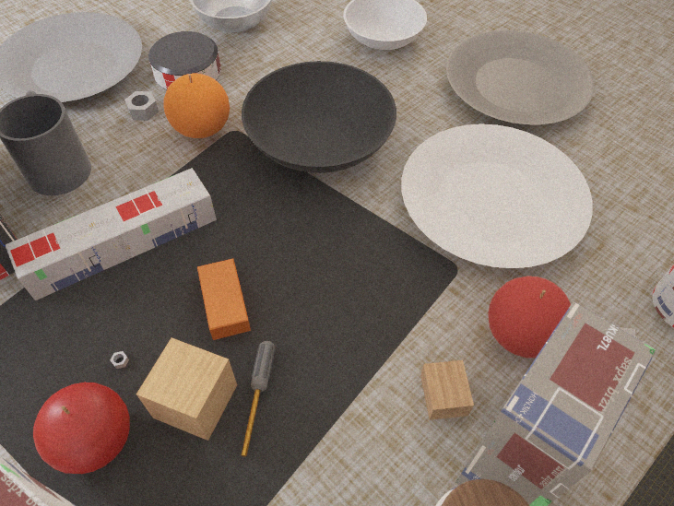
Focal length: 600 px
Compute the depth difference, the bowl at (319, 116) minus the screwdriver at (259, 383). 20.8 cm
Is the block at (223, 299) more distant from the camera than 23 cm? Reply YES or NO. YES
Please determine whether the point at (90, 443) is closer to the camera than the nut at (141, 105). Reply YES or NO. YES
